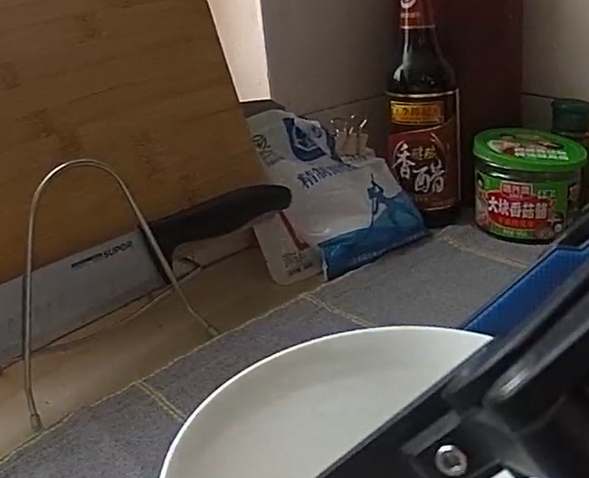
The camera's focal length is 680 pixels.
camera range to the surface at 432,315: 19 inches
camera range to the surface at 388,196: 23 inches
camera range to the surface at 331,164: 23 inches
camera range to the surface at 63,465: 14 inches
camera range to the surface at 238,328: 19 inches
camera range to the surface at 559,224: 22 inches
